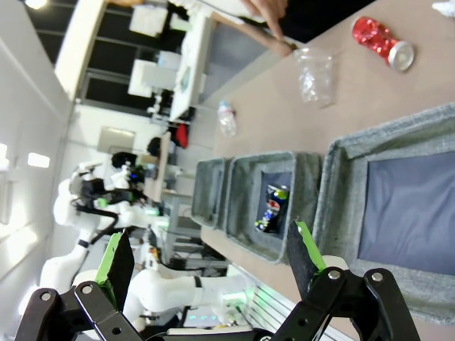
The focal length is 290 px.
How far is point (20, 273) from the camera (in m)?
3.239
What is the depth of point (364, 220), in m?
0.399
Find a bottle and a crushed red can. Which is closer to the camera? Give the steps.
Bottle: pixel (225, 113), depth ≈ 103.3 cm
Crushed red can: pixel (371, 33), depth ≈ 38.7 cm
Compare the depths: 38.7 < 103.3
Closer to the camera: crushed red can
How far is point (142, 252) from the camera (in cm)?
291.5
